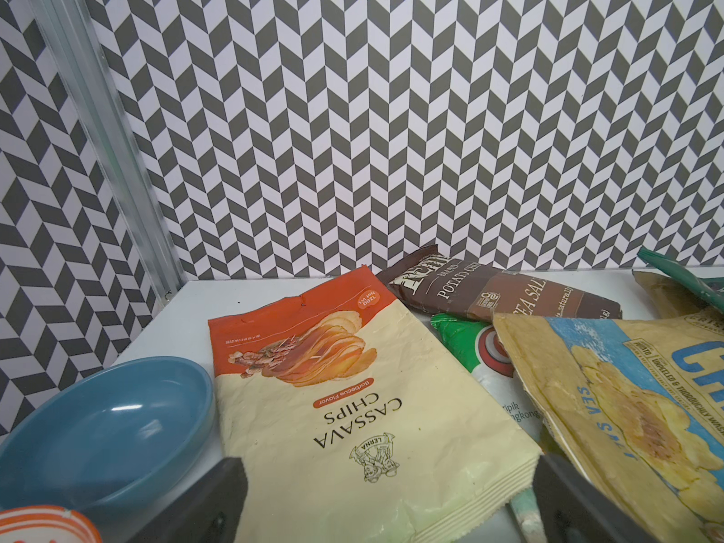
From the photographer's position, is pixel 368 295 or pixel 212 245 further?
pixel 212 245

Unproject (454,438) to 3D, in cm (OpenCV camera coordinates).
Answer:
(5.8, 9.8, 18.4)

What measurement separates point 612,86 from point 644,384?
34.4 cm

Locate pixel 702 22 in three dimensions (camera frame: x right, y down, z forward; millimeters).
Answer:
(389, -268, 349)

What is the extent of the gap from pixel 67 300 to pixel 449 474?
38.9 centimetres

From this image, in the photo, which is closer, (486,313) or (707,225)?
(486,313)

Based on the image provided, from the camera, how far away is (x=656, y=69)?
369 mm

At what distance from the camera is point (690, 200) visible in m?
0.436

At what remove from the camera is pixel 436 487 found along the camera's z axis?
0.535 feet

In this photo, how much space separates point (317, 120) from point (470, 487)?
15.15 inches

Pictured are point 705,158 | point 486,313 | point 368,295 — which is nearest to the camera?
point 486,313

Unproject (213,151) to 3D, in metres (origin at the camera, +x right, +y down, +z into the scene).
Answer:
(-0.189, -0.142, 0.405)

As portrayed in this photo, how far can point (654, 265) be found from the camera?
38.1 cm

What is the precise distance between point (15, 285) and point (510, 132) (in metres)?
0.540

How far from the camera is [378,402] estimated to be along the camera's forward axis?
0.208 m

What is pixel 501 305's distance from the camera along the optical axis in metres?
0.299

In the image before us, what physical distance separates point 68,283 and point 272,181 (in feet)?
0.790

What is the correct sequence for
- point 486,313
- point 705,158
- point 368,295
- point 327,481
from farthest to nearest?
point 705,158 → point 368,295 → point 486,313 → point 327,481

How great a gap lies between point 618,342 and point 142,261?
55.5cm

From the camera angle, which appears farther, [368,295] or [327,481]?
[368,295]

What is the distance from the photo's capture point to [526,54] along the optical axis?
14.37 inches

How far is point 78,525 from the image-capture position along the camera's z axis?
132 mm

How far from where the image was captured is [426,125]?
1.291 feet
